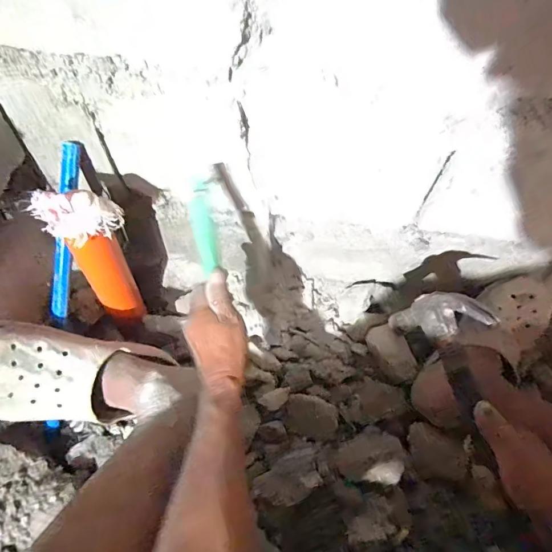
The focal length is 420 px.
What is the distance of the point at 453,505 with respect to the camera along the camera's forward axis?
0.60 m

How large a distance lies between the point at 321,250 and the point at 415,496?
0.38 m

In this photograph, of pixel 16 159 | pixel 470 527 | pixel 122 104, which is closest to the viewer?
pixel 122 104

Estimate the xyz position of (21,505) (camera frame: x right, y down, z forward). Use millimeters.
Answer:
(-301, 272, 501)

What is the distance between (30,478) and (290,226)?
472 millimetres

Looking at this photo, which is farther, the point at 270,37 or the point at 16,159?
the point at 16,159

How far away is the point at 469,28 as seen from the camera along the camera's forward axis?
0.35 meters

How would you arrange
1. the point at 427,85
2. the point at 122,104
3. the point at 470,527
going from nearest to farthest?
1. the point at 427,85
2. the point at 122,104
3. the point at 470,527

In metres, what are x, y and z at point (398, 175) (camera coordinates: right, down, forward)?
(0.149, -0.122, 0.514)

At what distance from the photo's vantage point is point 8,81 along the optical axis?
1.518ft

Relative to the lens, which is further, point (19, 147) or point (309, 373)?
point (309, 373)

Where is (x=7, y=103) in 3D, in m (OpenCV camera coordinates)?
(-0.313, -0.201, 0.492)

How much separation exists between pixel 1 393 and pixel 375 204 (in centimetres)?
51.3

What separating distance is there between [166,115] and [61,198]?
0.15 meters

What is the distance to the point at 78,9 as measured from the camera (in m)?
0.38

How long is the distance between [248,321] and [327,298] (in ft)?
0.47

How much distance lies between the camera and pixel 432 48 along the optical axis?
371 mm

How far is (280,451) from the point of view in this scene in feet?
2.01

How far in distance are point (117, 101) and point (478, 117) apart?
0.38m

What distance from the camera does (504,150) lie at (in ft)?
1.48

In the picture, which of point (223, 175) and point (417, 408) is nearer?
point (223, 175)

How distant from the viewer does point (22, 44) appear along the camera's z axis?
42.1 centimetres

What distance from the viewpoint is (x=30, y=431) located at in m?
0.57
